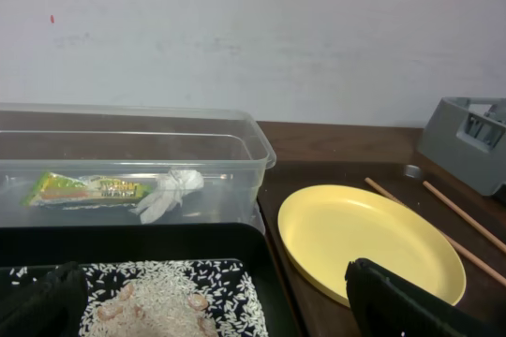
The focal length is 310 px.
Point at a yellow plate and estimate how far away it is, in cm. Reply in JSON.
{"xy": [345, 225], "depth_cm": 35.9}
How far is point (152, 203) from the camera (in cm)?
28.7
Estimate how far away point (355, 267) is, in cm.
8.8
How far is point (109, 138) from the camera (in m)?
0.37
